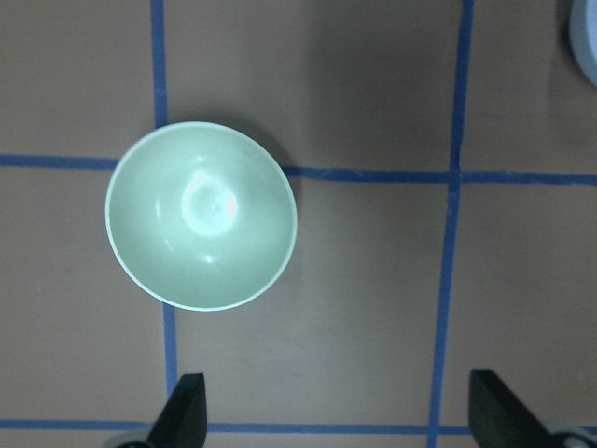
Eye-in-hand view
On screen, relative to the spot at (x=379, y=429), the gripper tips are higher.
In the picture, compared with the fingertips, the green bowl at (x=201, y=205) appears higher.
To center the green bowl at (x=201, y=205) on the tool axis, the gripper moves 9.5 centimeters to the left and 5.2 centimeters up.
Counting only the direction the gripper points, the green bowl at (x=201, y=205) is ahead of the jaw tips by 19.8 centimeters.
